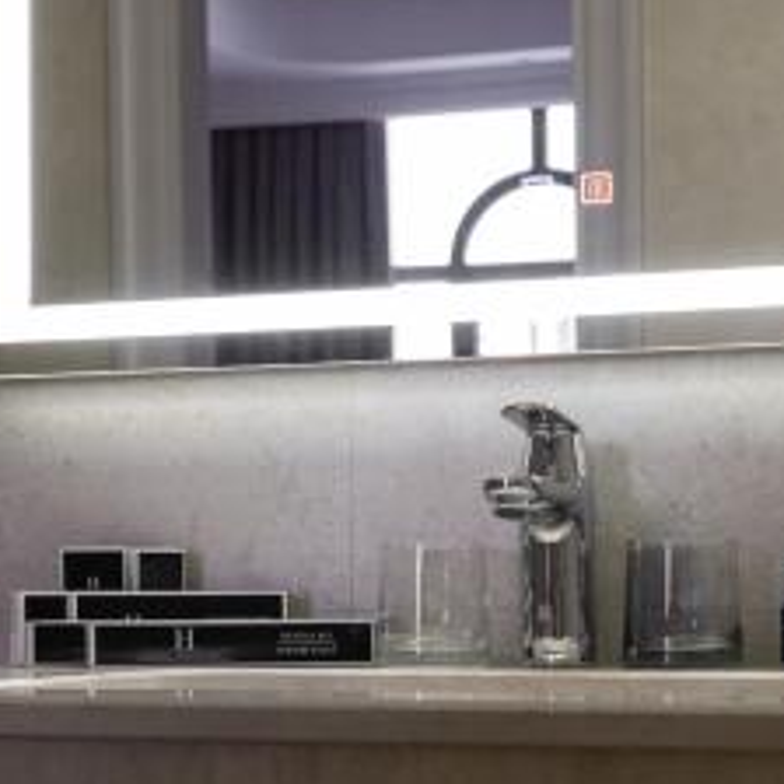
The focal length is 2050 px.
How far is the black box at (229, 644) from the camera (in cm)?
139.8
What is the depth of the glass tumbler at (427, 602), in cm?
140.6
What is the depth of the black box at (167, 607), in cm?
143.8
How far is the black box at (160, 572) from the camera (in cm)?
148.7
